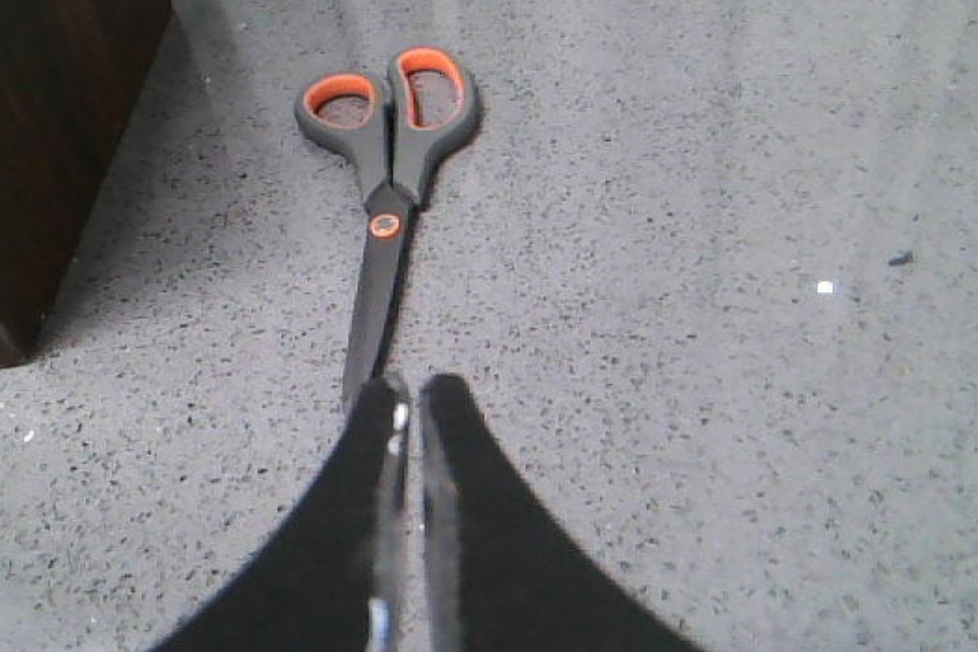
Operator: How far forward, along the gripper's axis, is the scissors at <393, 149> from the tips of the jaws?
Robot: Close to 25.3 cm.
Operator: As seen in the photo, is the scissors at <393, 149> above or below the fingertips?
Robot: The scissors at <393, 149> appears above the fingertips in the photo.
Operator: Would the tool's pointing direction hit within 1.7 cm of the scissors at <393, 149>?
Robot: No.
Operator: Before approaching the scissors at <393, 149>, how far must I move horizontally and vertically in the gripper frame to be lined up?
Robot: Move 0.4 cm to the left and 4.1 cm down.
